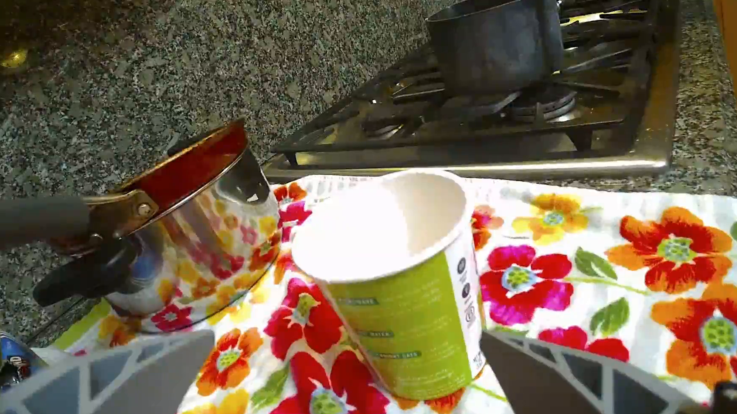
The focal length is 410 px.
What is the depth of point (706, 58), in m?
0.409
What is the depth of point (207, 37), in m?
0.605
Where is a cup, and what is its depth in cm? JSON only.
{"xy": [397, 272], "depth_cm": 15.6}
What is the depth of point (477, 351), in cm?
20.0
